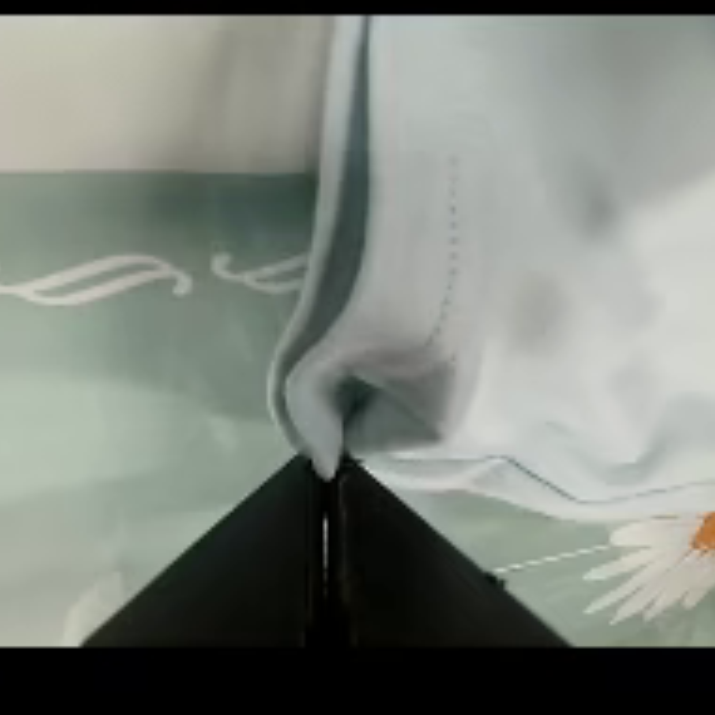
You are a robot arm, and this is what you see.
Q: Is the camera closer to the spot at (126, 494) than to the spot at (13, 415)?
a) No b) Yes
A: a
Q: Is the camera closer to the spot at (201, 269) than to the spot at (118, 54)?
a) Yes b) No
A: b
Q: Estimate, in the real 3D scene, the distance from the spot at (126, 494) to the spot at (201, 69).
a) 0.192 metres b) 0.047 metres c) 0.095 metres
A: c
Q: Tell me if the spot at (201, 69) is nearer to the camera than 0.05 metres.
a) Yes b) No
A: b
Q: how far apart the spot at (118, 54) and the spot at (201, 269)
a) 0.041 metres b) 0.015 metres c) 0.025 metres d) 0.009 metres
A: a
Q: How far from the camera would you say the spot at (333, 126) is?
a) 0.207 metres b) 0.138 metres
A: b
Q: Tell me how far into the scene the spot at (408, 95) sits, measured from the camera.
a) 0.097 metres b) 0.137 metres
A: b
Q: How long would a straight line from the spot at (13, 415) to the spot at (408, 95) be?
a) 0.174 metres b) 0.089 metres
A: b
